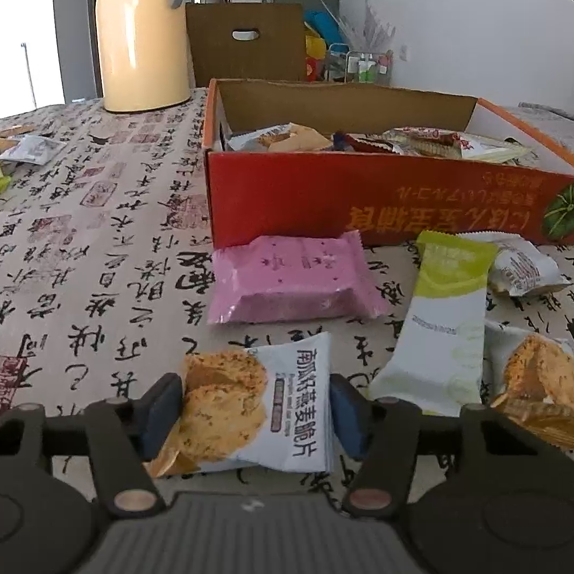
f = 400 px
Q: From which side of the photo should a sideways-moving cover start so that the yellow thermos jug stays visible longer than the small white packet at [521, 269], left or right?
A: right
Q: If an ultrasonic sensor beside the lens pinged both, which echo would return last: the cracker packet at [230, 409] or the yellow thermos jug?
A: the yellow thermos jug
Q: In a Cartesian frame with y pointing up over the image, would subtracting the y of the small white packet at [521, 269] from the y of the cracker packet at [230, 409] give a negative or positive number?
A: negative
Q: Which of the small white packet at [521, 269] or the pink packet at [289, 280] does not have the other one to its right, from the camera's view?
A: the small white packet
Q: Suppose a radar at the camera lens pinged once. Would the echo off the yellow thermos jug arrive after the echo off the small white packet at [521, 269]?
A: yes
